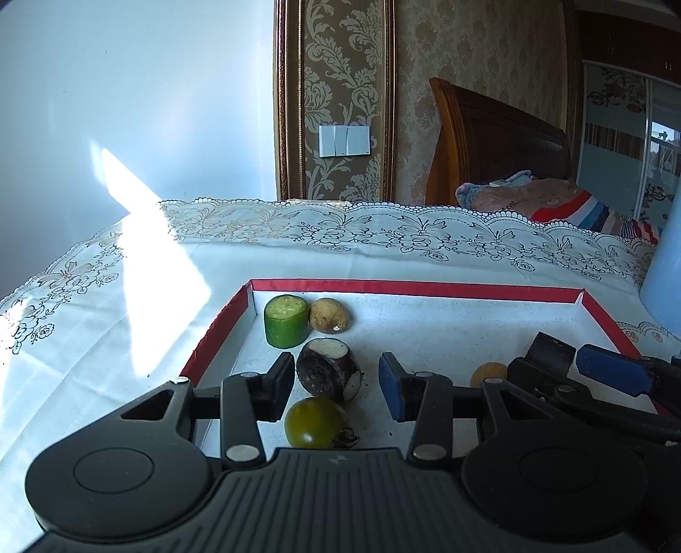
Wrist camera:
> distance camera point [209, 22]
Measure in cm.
53.4 cm
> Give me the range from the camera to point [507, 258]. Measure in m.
0.378 m
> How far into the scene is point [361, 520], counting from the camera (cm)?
4.2 cm
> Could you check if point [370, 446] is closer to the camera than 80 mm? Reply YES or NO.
NO
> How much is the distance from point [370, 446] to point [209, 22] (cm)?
88.0 cm
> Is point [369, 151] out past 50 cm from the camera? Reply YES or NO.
YES
